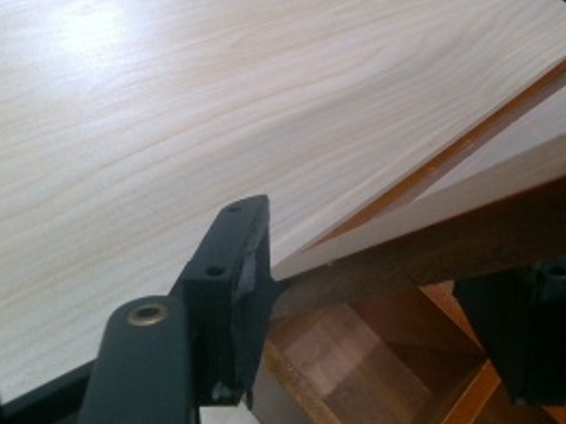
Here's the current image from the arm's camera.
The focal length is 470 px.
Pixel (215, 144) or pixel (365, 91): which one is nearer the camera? Pixel (215, 144)
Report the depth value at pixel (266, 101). 29.0 cm
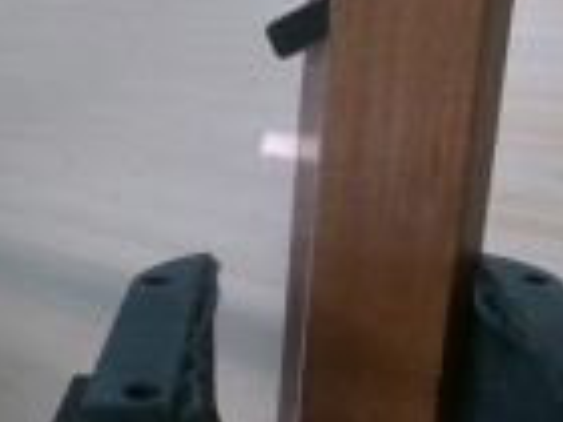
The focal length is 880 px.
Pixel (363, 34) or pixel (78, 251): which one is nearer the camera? Pixel (363, 34)
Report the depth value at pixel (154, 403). 7.2 cm
